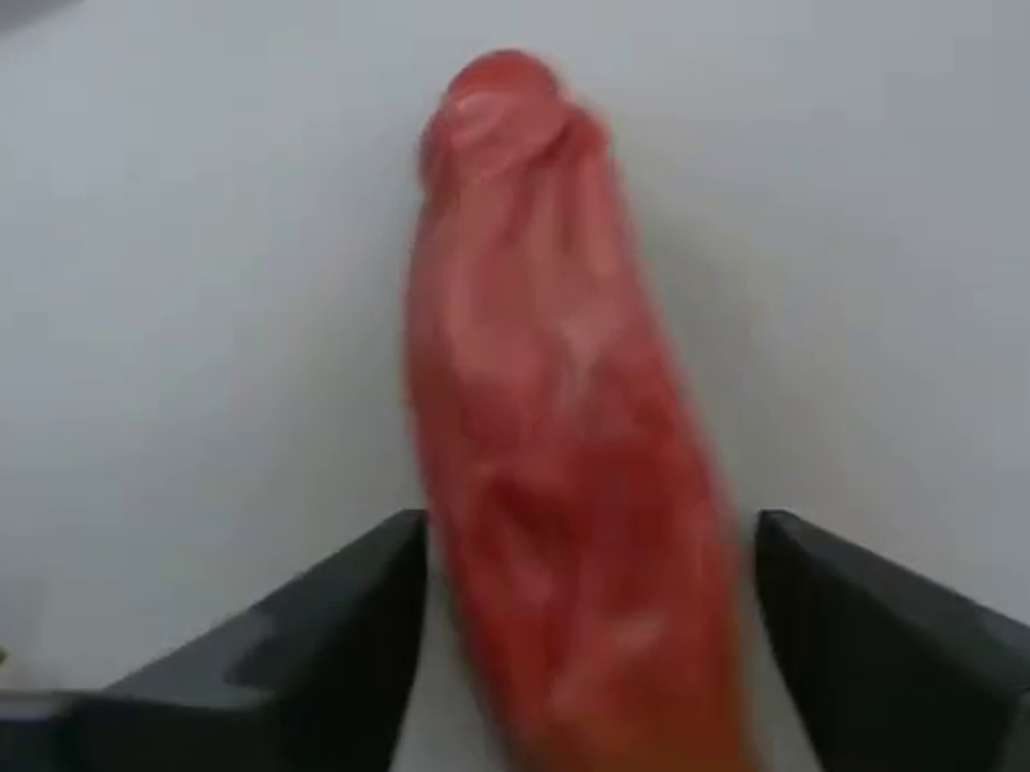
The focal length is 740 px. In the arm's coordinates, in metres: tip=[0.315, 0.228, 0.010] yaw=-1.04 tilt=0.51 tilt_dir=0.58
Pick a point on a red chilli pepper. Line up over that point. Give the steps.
Red chilli pepper: pixel (562, 453)
Where the gripper would land: (594, 541)
Error right in the image ≈ -0.005 m
Error up in the image ≈ 0.009 m
Image right, in the arm's axes = (cos(yaw), sin(yaw)) = (cos(-1.04), sin(-1.04)) = (0.506, -0.862)
Image up, in the arm's axes = (-sin(yaw), cos(yaw)) = (0.862, 0.506)
Move = error right × image right + error up × image up = -0.005 × (0.506, -0.862) + 0.009 × (0.862, 0.506) = (0.005, 0.009) m
Goal = tip + move = (0.315, 0.228) + (0.005, 0.009) = (0.320, 0.237) m
Distance to move = √(0.005² + 0.009²) = 0.010 m
Lined up before moving (within 0.02 m)? 0.010 < 0.02, so yes
